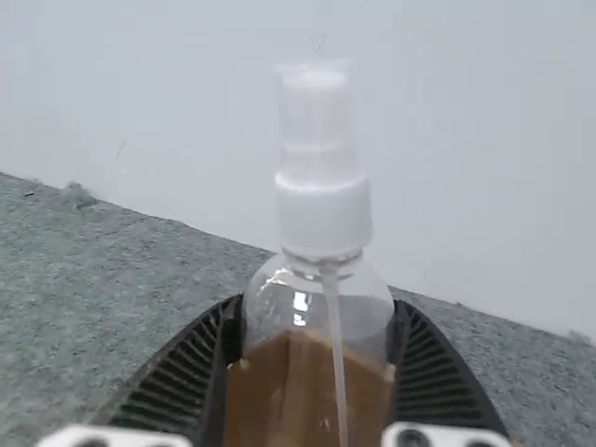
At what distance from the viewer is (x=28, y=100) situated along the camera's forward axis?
432 mm

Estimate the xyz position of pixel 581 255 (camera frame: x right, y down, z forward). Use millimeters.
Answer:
(194, 22, 298)

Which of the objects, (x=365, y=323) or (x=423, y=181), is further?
(x=423, y=181)

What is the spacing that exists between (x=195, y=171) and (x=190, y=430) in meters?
0.33

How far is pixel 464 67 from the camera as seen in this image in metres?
0.27

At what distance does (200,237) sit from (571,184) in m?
0.32

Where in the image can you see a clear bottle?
(317, 302)

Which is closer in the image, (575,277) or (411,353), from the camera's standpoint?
(411,353)

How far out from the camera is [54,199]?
0.47 metres

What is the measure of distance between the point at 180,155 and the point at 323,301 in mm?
316

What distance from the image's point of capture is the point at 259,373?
0.12 m

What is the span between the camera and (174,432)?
0.262ft

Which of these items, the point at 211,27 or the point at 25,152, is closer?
the point at 211,27

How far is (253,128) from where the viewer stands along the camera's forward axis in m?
0.35

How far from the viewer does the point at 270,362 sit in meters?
0.11

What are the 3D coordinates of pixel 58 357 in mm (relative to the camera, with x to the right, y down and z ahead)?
(-165, 89, 280)

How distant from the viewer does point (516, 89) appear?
0.869 feet

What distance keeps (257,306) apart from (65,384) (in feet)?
0.70
